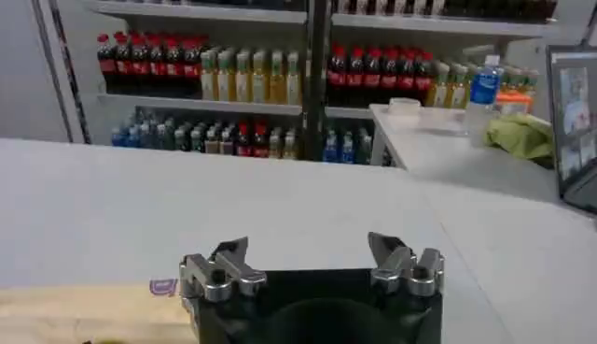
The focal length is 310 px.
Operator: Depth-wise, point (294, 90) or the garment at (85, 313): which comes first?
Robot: The garment at (85, 313)
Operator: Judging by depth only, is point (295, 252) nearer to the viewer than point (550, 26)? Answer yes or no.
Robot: Yes
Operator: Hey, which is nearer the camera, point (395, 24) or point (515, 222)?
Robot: Point (515, 222)
